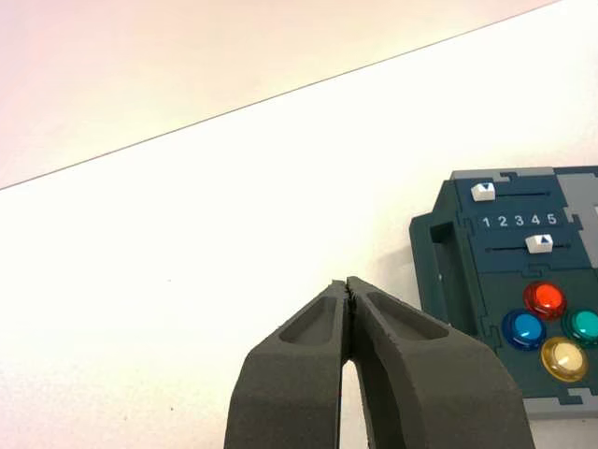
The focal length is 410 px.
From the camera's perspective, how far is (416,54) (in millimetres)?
612

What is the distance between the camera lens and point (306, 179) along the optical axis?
508 millimetres

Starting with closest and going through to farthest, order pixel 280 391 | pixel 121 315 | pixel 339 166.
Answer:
pixel 280 391 → pixel 121 315 → pixel 339 166

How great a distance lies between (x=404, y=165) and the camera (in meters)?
0.508

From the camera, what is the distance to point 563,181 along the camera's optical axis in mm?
376

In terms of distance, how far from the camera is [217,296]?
438mm

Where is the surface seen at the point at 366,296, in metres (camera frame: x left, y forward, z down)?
(-0.020, 0.116, 0.021)

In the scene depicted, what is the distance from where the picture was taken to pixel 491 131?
1.719 ft

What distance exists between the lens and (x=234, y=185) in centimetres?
51.2

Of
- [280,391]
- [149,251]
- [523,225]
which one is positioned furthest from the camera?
[149,251]

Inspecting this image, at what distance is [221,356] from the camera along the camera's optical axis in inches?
15.91

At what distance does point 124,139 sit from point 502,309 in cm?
50.3

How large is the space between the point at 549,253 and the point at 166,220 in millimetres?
408

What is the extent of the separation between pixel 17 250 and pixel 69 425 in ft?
0.729

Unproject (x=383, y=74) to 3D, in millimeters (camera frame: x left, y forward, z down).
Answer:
(-126, 595, -223)

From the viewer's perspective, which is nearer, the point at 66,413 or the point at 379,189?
the point at 66,413

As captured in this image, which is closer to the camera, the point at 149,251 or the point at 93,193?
the point at 149,251

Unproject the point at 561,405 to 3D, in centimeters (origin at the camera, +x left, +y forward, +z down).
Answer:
(-19.0, 28.1, 13.1)

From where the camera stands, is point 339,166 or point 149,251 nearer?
point 149,251

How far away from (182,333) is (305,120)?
1.047 feet

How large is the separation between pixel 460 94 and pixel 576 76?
0.584 ft

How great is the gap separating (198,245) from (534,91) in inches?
19.88

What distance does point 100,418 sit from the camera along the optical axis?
1.260 ft
